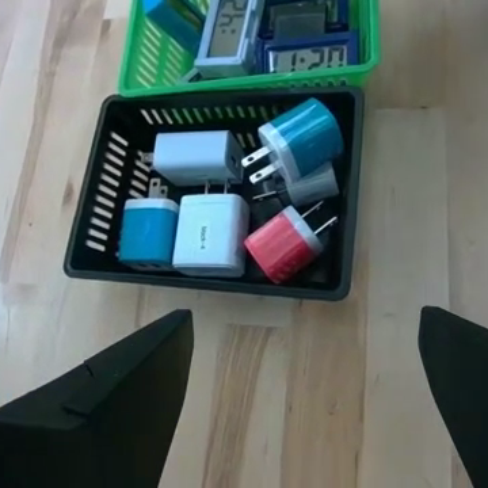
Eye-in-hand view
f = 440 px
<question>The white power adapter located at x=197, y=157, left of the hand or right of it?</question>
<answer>Left.</answer>
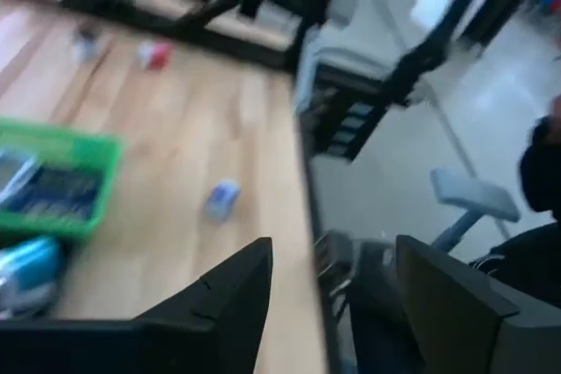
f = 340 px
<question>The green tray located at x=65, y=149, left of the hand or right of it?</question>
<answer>Left.</answer>
